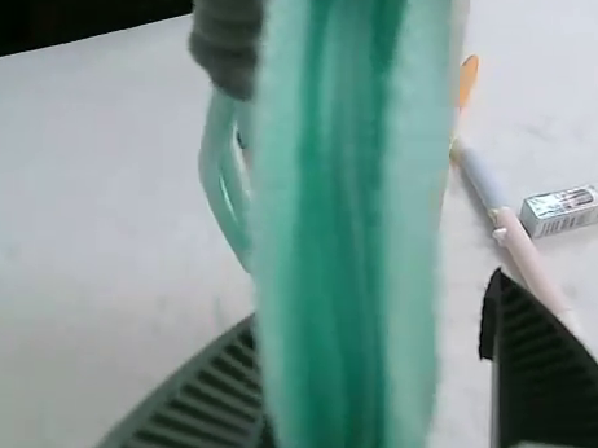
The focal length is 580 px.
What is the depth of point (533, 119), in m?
0.376
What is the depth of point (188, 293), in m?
0.282
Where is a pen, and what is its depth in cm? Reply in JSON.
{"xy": [502, 215], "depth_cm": 30.7}
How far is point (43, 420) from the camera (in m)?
0.239
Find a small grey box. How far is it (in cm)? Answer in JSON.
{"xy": [576, 206], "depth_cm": 30.5}
